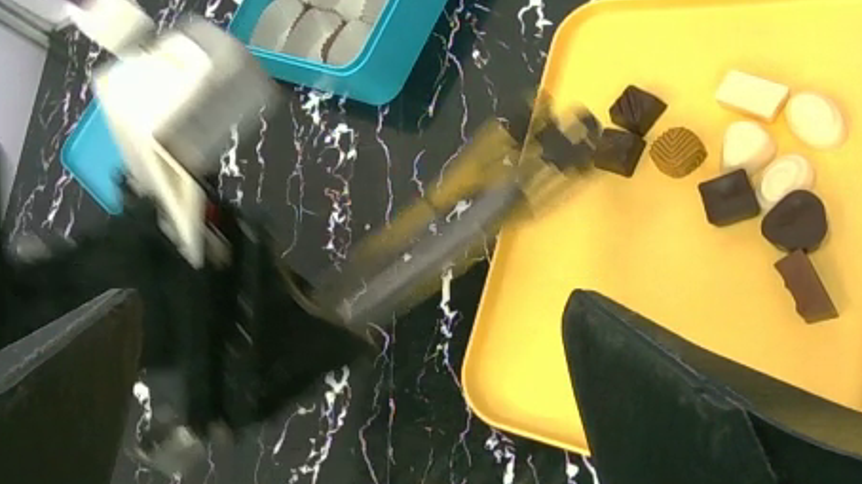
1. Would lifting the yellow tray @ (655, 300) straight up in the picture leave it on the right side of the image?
Yes.
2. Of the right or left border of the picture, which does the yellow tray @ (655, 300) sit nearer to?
Right.
